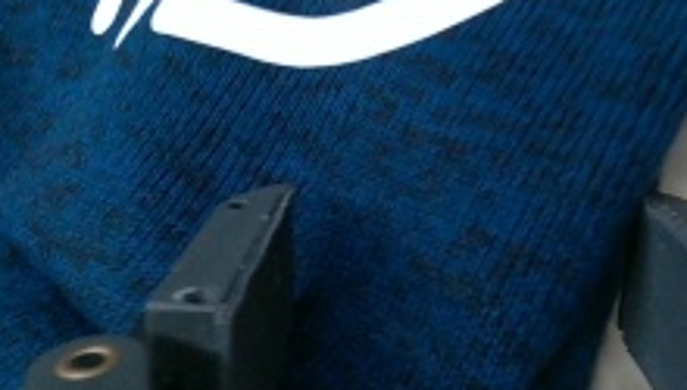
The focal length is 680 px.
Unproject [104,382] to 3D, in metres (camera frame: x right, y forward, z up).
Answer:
(-0.021, 0.062, -0.017)

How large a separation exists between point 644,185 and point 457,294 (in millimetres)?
28

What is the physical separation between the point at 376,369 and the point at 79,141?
0.207 ft

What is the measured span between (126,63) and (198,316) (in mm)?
70

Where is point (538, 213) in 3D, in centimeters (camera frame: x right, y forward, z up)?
(2.7, 9.1, -0.3)

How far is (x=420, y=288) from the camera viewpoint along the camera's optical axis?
0.294ft

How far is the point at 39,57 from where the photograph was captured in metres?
0.162

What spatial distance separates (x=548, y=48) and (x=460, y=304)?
0.042m

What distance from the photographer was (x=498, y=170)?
0.320ft

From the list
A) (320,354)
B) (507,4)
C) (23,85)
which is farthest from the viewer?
(23,85)

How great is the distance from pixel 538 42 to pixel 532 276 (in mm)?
38

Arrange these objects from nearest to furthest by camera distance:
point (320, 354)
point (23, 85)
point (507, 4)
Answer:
point (320, 354) → point (507, 4) → point (23, 85)

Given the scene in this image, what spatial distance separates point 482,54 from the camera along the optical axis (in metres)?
0.105

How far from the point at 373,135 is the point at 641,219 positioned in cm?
4.3

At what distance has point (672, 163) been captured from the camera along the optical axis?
12.7 centimetres

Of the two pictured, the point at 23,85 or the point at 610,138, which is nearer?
the point at 610,138

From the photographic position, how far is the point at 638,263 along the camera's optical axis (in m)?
0.085

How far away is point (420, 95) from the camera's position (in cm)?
10.7

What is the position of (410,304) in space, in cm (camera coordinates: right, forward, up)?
(0.9, 8.5, -1.4)

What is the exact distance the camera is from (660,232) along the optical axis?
7.9cm

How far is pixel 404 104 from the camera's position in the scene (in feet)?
0.353

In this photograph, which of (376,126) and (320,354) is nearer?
(320,354)

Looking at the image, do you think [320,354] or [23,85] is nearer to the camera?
[320,354]
